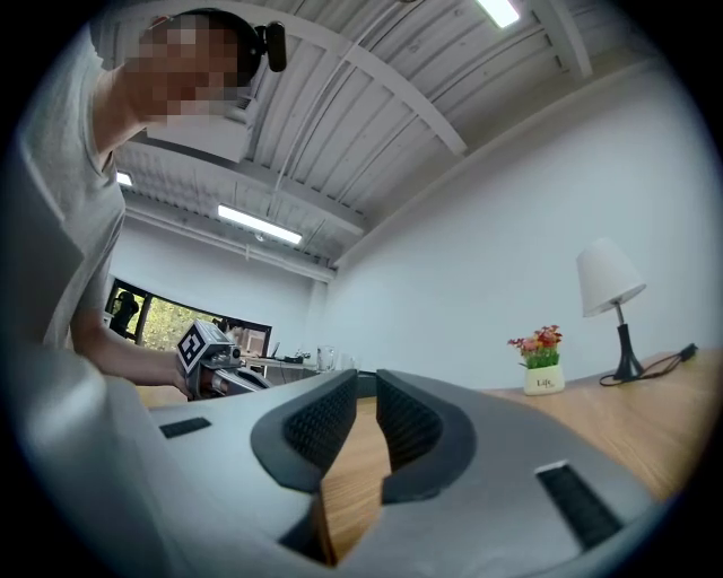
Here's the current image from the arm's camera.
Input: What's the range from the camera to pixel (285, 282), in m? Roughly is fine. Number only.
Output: 3.5
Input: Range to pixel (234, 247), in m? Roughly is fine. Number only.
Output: 2.6
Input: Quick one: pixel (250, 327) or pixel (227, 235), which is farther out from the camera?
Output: pixel (250, 327)
